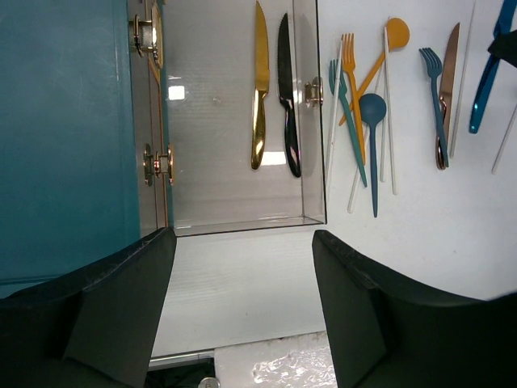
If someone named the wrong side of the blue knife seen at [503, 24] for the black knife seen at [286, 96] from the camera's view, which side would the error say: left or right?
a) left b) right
b) right

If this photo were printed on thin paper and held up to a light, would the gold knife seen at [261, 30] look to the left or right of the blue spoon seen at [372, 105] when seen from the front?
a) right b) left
b) left

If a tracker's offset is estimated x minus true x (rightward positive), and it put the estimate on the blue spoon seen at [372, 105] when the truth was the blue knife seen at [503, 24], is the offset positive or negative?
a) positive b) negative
b) negative

